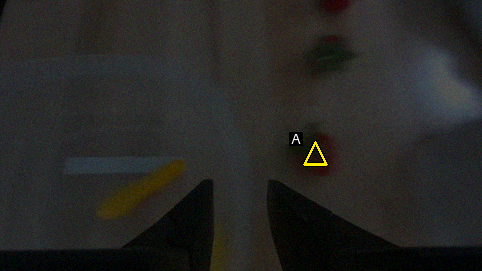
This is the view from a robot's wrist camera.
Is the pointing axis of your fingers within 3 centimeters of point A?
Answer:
No
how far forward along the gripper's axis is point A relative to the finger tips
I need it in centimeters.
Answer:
8.3
